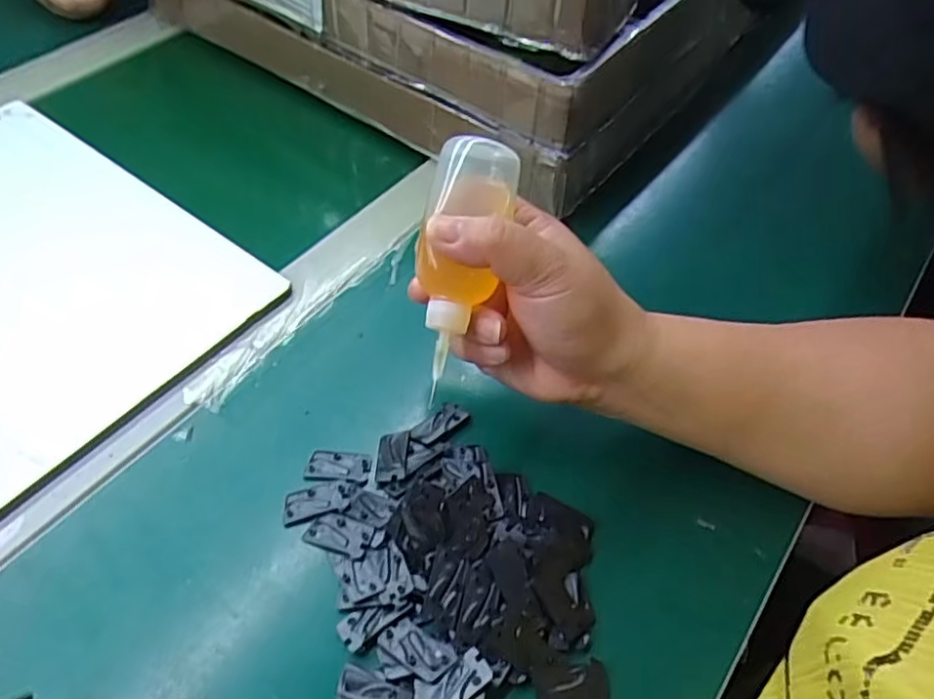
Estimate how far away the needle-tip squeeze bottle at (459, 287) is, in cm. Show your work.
Edges: (483, 136), (428, 404)
Physical size ≈ 12.6 cm
Size in pixels = √((483 − 428)² + (404 − 136)²) = 274 px
Focal length ≈ 660 px
Distance = focal length × physical size / size in pixels = 660 × 12.6 / 274 = 30.4 cm
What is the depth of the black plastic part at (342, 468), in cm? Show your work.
Edges: (307, 464), (371, 468)
Physical size ≈ 3.5 cm
Size in pixels = √((371 − 307)² + (468 − 464)²) = 64 px
Distance = focal length × physical size / size in pixels = 660 × 3.5 / 64 = 36.1 cm
